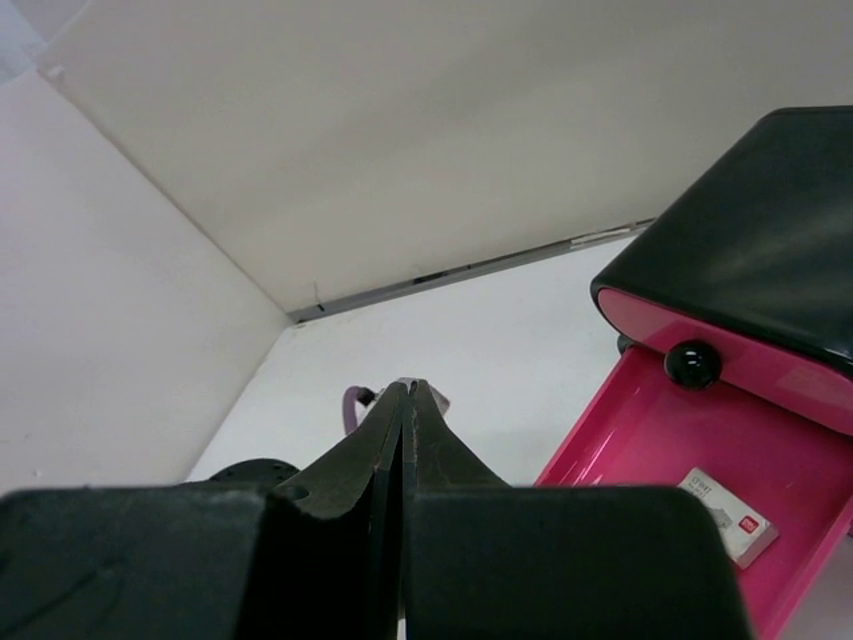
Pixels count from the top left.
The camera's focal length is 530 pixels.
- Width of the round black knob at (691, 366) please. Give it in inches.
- 1.1 in
